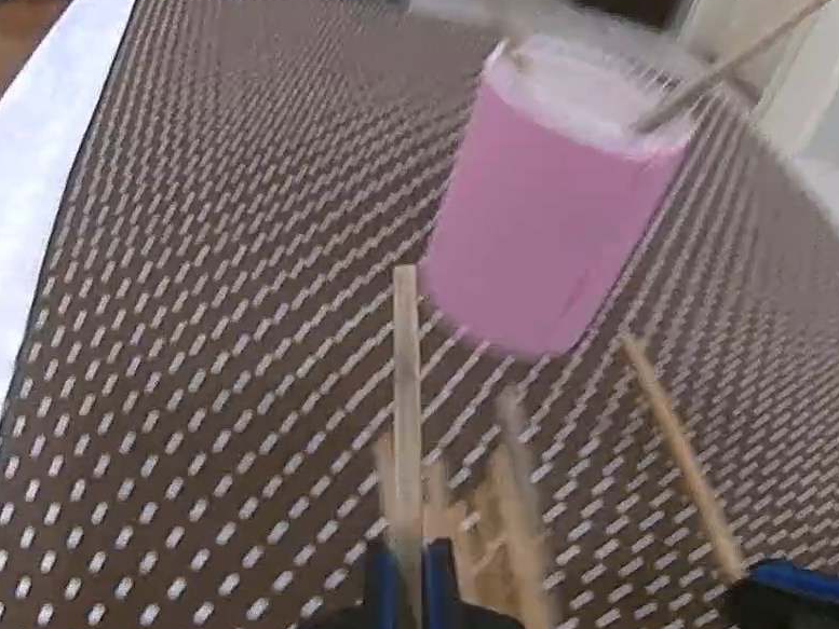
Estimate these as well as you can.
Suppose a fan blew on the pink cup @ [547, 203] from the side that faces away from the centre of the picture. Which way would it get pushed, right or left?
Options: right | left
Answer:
left
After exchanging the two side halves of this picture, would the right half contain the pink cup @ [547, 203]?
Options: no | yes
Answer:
no
